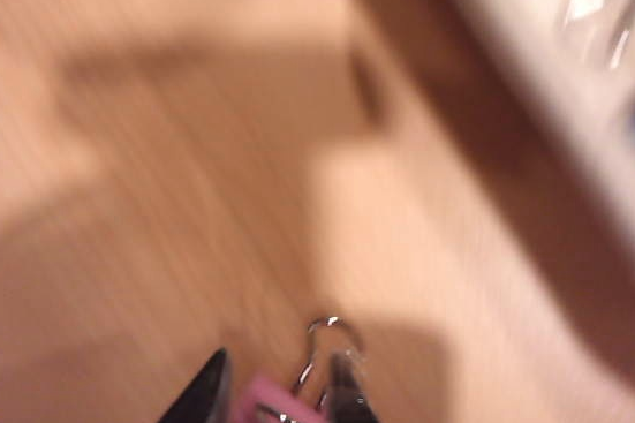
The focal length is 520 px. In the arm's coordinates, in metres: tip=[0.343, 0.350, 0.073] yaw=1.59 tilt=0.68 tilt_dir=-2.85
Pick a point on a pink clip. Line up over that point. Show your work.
Pink clip: at (265, 418)
Where the gripper would land: (312, 329)
Error right in the picture ≈ -0.010 m
Error up in the picture ≈ -0.021 m
Picture right, in the arm's axes = (cos(yaw), sin(yaw)) = (cos(1.59), sin(1.59)) = (-0.019, 1.000)
Picture up, in the arm's axes = (-sin(yaw), cos(yaw)) = (-1.000, -0.019)
Move = error right × picture right + error up × picture up = -0.010 × (-0.019, 1.000) + (-0.021) × (-1.000, -0.019) = (0.021, -0.010) m
Goal = tip + move = (0.343, 0.350) + (0.021, -0.010) = (0.364, 0.340) m
Distance to move = √(0.021² + (-0.010)²) = 0.023 m
Lined up before moving (within 0.02 m)? 0.023 ≥ 0.02, so no
